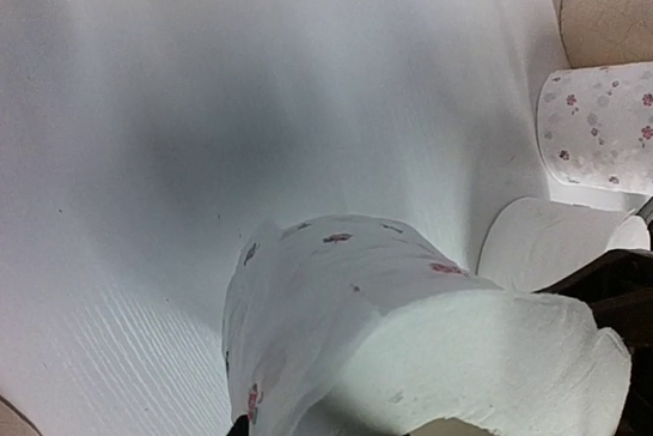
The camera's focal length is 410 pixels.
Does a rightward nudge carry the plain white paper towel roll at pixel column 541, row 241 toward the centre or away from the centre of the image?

away from the centre

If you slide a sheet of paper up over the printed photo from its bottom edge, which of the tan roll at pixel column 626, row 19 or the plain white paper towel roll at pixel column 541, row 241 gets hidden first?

the plain white paper towel roll

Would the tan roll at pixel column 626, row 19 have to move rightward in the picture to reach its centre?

no

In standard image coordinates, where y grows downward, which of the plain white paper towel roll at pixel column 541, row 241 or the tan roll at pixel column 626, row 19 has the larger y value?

the plain white paper towel roll

